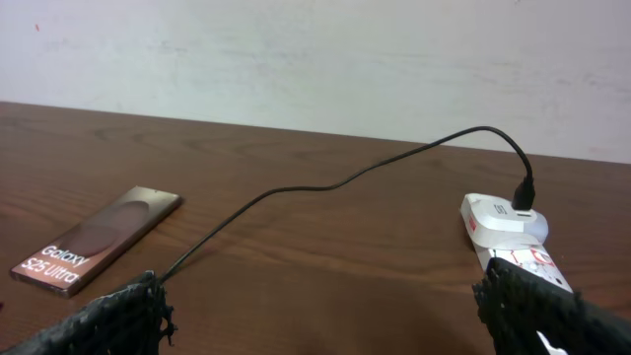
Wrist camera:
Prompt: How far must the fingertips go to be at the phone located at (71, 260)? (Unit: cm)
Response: 33.1 cm

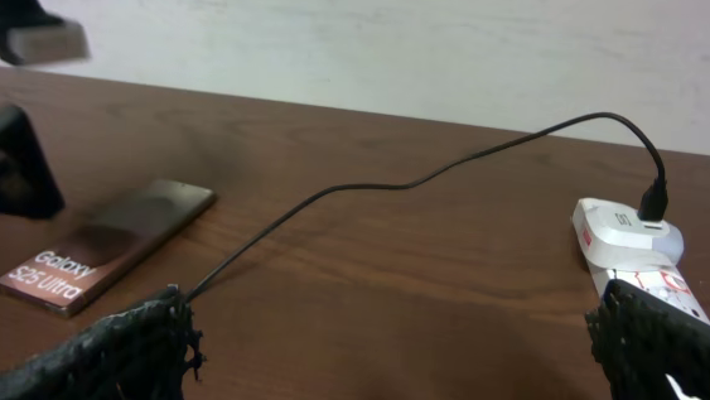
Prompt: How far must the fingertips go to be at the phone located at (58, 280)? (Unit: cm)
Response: 33.1 cm

